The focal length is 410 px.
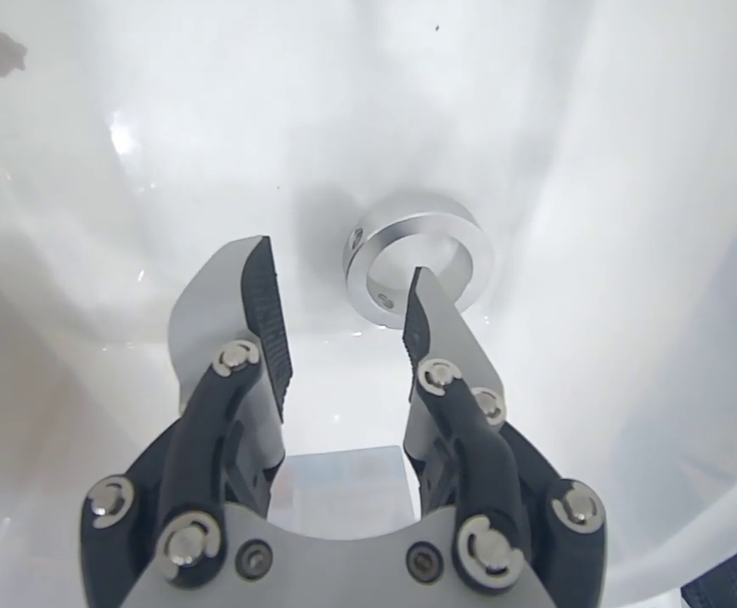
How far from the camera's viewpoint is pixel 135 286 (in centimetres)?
14.6

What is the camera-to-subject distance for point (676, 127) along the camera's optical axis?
0.132m

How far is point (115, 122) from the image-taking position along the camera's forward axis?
10.6 cm

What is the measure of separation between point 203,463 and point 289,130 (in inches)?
3.69

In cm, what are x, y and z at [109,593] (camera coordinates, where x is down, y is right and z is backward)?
(4.6, -4.0, -6.0)

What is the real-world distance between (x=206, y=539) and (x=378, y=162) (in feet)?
0.360

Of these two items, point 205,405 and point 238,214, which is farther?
point 238,214

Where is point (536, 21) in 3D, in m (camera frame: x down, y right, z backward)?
(-0.076, 0.046, -0.108)

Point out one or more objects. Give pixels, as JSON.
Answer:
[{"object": "silver metal ring", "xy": [364, 261]}]

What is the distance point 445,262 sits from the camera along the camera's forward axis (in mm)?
158

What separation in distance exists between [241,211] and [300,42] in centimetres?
5.5

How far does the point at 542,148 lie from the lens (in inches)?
5.27

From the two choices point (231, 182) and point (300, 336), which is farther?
point (300, 336)

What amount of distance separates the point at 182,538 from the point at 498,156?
0.132 meters

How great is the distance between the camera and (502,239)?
156 mm

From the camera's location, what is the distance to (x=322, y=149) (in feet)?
0.406

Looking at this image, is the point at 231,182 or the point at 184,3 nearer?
the point at 184,3

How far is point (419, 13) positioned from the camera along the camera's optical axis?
0.102m
